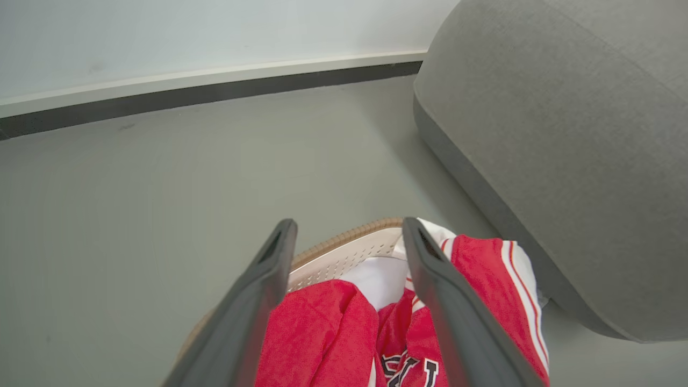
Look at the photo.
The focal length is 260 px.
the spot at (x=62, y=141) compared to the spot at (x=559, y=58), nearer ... spot at (x=559, y=58)
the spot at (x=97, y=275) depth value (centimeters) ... 34.8
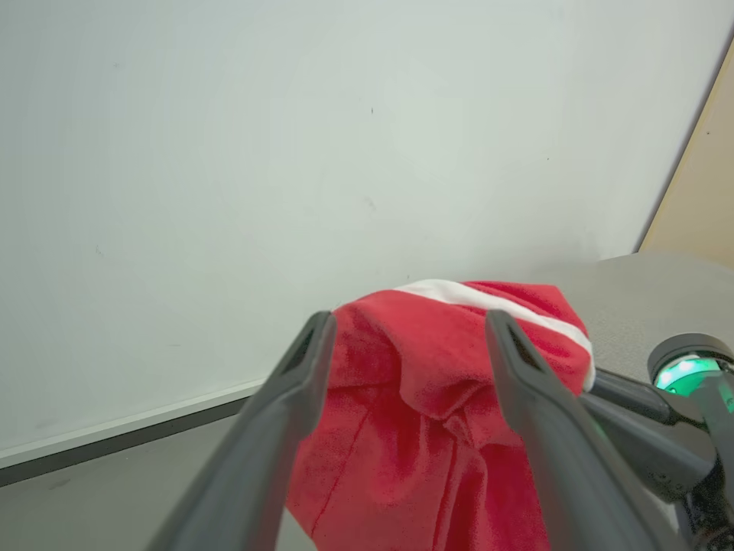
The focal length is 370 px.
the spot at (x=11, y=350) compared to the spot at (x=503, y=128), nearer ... spot at (x=11, y=350)
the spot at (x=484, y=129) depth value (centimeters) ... 79.7
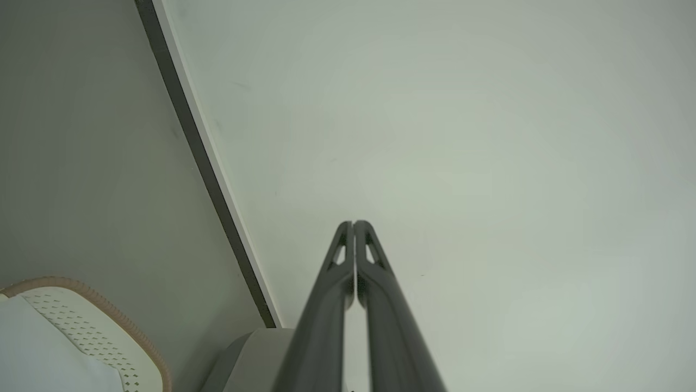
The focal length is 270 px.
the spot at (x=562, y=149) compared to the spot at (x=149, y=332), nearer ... spot at (x=149, y=332)
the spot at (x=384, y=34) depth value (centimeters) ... 54.6
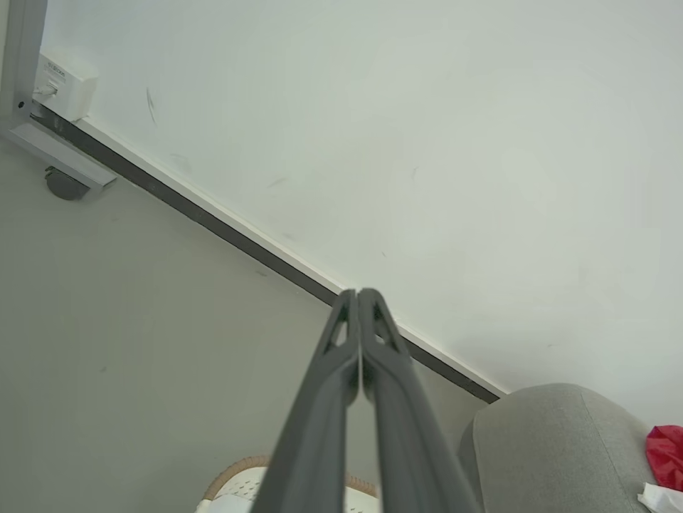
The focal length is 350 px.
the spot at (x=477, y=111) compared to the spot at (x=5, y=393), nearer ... spot at (x=5, y=393)
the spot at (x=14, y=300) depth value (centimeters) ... 47.0
